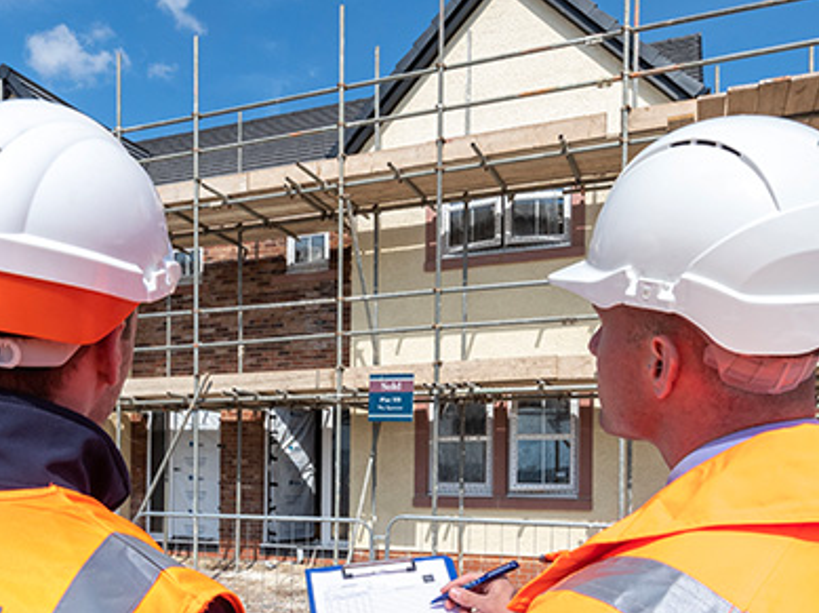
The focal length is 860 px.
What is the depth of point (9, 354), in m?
0.58
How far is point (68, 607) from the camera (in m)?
0.51
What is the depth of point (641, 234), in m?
0.63
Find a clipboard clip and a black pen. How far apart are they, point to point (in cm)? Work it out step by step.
Clipboard clip: pixel (377, 567), depth: about 109.6 cm
Black pen: pixel (483, 580), depth: about 100.1 cm
Gap across the image: about 11.9 cm
Depth gap = 109.6 - 100.1 = 9.5 cm
Straight-line distance = sqrt(gap across the image^2 + depth gap^2) = sqrt(11.9^2 + 9.5^2) = 15.2 cm
